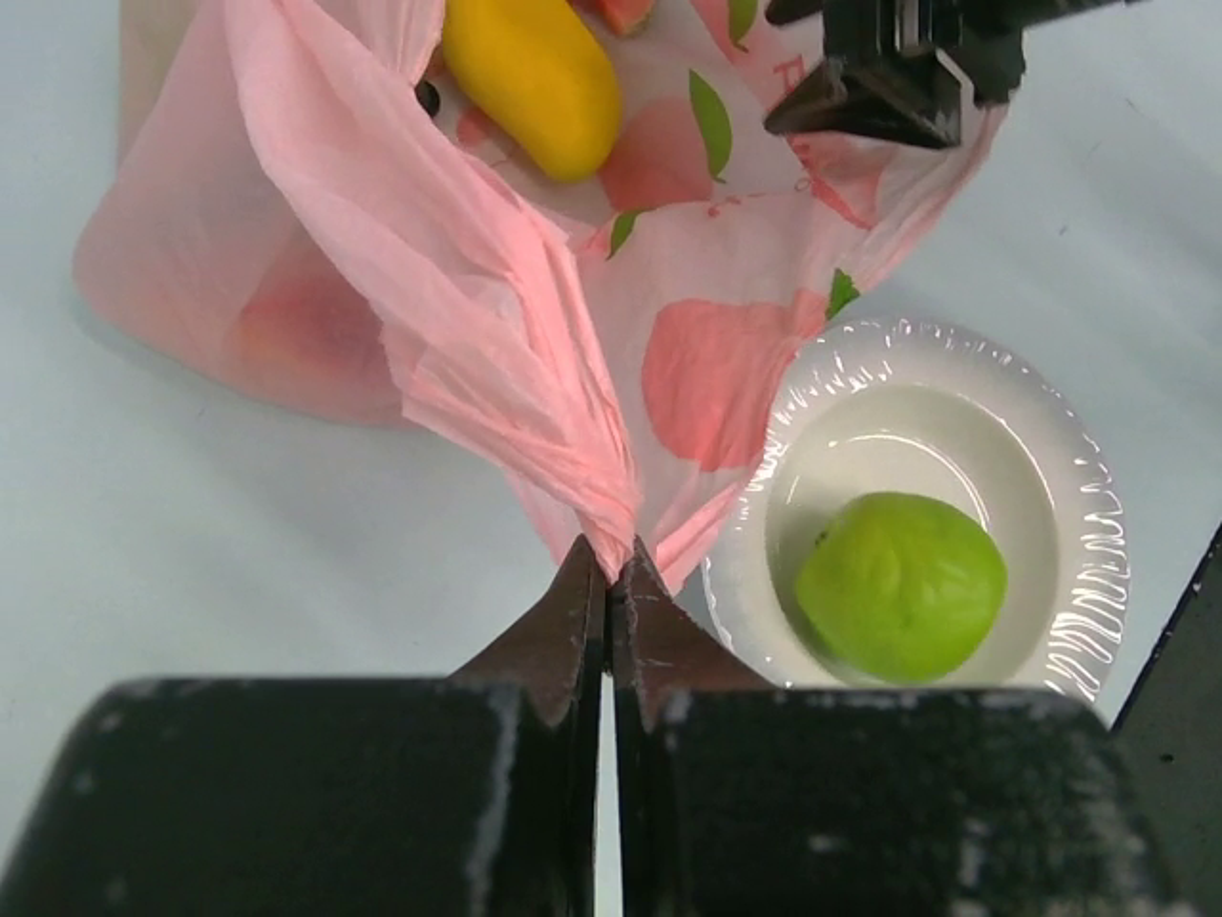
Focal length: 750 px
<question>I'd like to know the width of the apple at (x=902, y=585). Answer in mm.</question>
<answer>My estimate is 74 millimetres.</answer>
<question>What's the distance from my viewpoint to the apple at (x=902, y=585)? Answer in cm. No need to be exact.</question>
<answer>About 29 centimetres from the camera.</answer>
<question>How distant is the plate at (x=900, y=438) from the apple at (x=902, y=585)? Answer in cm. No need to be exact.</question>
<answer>Estimated: 10 centimetres.</answer>
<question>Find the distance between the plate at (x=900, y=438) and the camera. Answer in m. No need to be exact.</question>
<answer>It's roughly 0.36 metres from the lens.</answer>
